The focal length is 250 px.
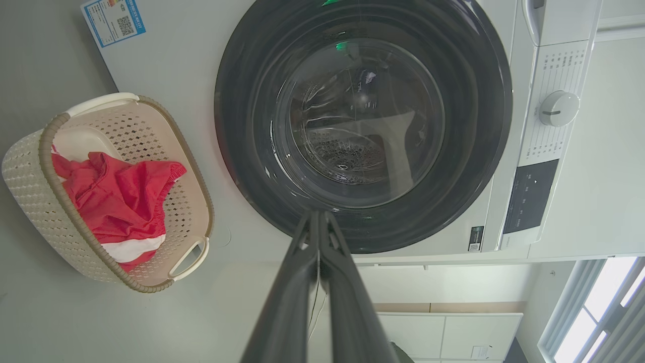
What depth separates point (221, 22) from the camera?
368 mm

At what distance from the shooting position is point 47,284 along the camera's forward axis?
332 millimetres

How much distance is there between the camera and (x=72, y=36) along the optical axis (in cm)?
39.2

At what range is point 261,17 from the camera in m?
0.335

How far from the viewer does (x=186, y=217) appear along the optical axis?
47.9 cm

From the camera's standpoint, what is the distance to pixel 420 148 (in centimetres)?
42.1

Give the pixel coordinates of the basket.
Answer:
[30,176]

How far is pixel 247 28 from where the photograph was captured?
0.340 meters

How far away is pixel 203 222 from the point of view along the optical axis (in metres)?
0.476

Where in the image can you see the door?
(484,100)
